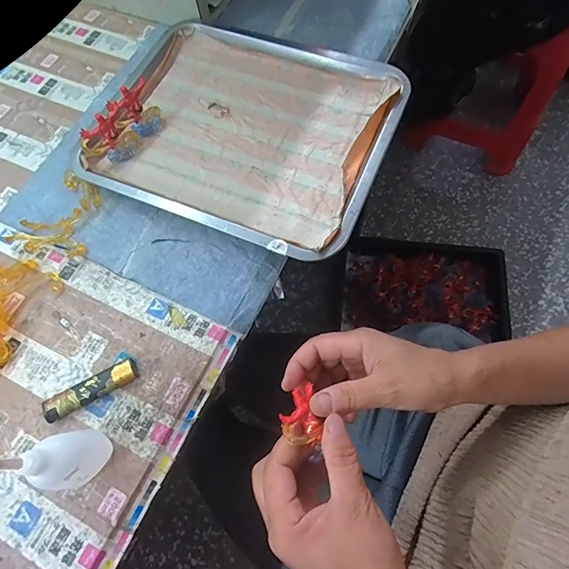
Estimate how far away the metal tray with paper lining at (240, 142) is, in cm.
41.4
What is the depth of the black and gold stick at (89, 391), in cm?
32.1
